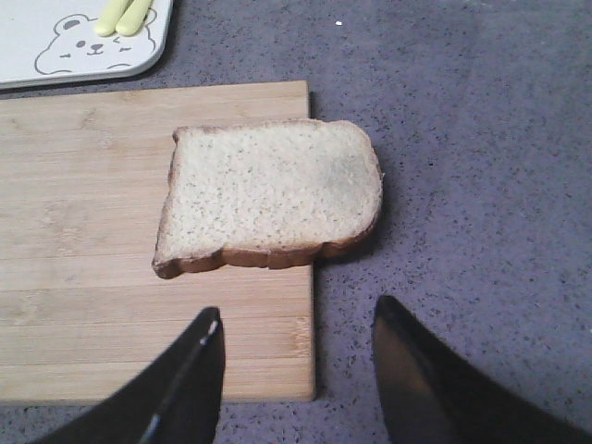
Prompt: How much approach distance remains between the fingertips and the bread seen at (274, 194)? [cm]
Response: 17.1 cm

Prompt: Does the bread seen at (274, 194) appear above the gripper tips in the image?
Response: yes

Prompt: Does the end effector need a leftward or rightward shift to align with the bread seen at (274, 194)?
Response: left

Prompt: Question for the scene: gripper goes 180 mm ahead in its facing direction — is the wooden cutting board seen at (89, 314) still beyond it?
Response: no

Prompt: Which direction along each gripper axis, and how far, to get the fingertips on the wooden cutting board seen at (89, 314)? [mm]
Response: left by 123 mm, down by 80 mm, forward by 132 mm

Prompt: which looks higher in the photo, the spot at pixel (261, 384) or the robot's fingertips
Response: the robot's fingertips

